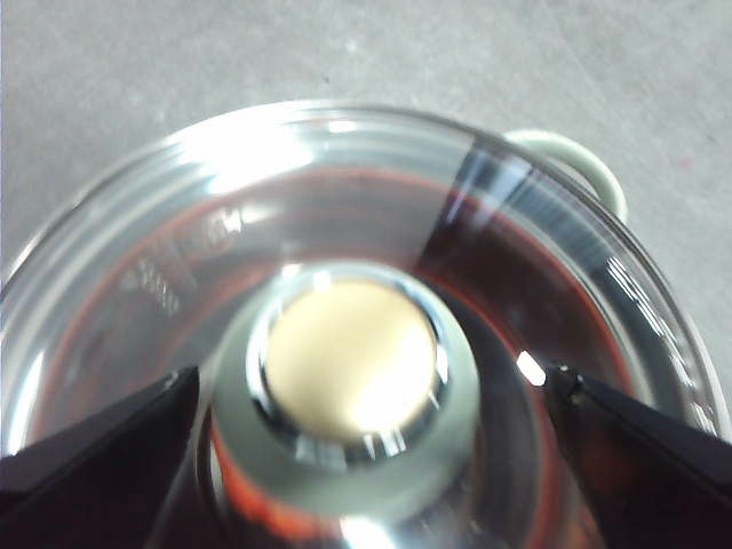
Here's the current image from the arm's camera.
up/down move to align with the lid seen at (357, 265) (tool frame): Up 2.7 cm.
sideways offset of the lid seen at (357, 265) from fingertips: Left 0.4 cm.
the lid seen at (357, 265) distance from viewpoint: 13.5 cm.
